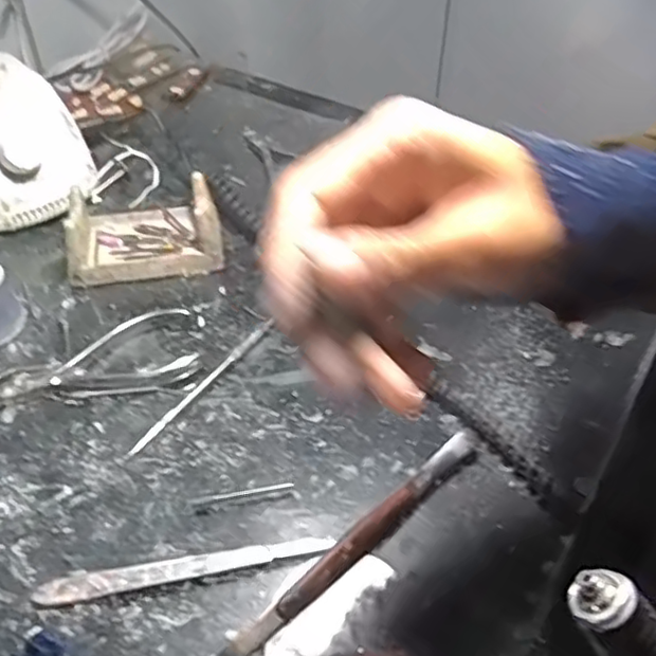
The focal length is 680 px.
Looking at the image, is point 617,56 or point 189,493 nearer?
point 189,493

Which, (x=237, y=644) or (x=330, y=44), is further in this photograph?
(x=330, y=44)

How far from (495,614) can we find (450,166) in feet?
0.666

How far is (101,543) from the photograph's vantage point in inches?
12.42

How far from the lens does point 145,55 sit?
66.8 centimetres

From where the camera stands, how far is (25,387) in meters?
0.372

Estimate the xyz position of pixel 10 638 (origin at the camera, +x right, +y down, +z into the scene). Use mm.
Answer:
(-133, 130, 285)

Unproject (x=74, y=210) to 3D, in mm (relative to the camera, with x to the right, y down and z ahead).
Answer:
(-167, -78, 446)

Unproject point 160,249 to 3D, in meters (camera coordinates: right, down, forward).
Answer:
(-0.112, -0.053, 0.453)

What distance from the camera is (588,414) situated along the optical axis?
0.372m

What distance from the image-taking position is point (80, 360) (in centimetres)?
39.5

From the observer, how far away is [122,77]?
25.47 inches

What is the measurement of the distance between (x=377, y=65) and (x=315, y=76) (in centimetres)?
8.0

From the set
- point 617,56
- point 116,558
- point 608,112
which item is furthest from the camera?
point 608,112

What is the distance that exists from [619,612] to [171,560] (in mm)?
205

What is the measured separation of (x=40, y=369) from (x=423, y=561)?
23.7 centimetres

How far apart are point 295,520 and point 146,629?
0.265ft

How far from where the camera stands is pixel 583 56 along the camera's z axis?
2.608 feet

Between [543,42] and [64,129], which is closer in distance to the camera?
[64,129]

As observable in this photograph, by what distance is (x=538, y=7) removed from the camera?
2.468 ft

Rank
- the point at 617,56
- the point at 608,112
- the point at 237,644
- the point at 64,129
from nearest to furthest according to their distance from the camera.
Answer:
the point at 237,644, the point at 64,129, the point at 617,56, the point at 608,112

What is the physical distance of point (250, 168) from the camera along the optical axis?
541mm

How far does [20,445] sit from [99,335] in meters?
0.084
